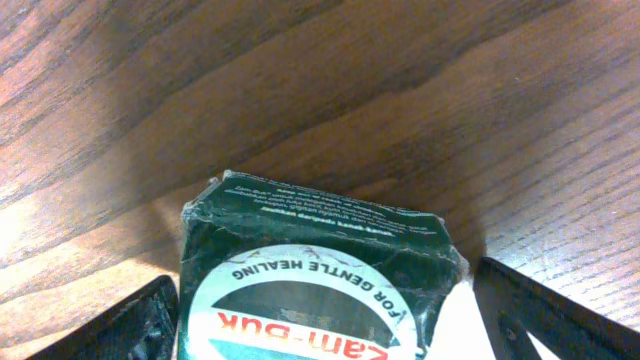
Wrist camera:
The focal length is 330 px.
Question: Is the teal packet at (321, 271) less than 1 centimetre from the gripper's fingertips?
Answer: no

